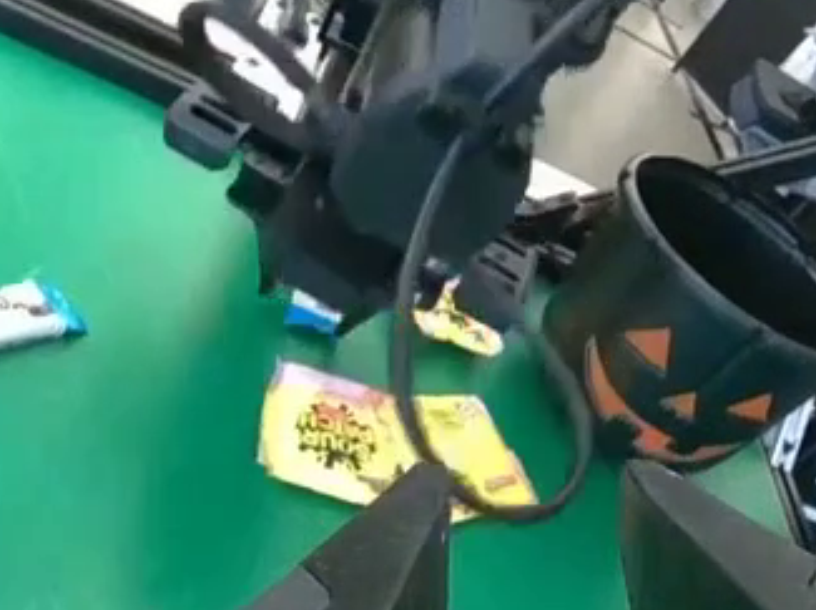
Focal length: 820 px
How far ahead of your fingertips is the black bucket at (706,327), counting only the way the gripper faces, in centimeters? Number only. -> 29.1
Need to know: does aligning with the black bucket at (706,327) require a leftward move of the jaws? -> no
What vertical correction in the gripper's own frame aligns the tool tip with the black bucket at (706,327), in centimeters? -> down 6.8
